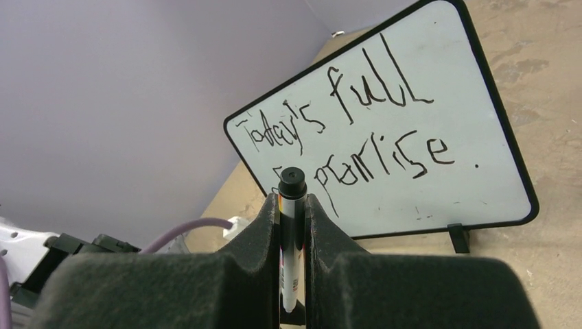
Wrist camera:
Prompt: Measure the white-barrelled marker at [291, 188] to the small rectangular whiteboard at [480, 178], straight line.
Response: 22.4 cm

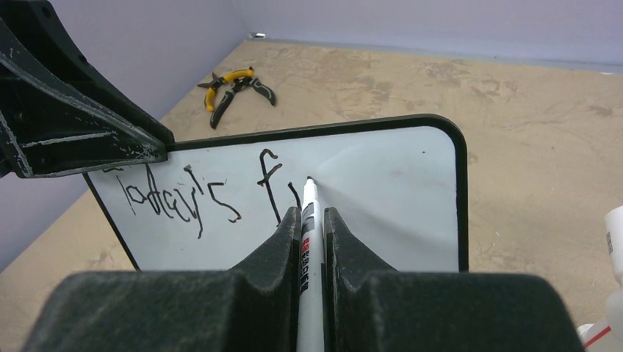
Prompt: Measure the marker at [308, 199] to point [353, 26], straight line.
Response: 54.7 cm

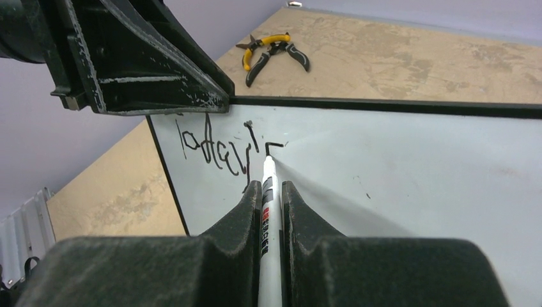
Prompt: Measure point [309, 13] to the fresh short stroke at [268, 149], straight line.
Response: 57.5 cm

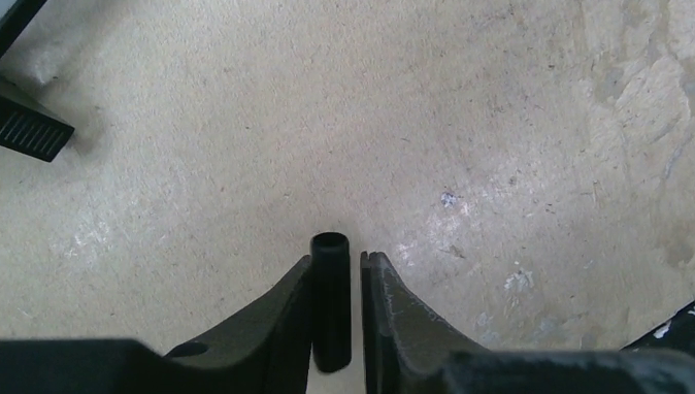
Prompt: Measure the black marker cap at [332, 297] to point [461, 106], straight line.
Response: 8.4 cm

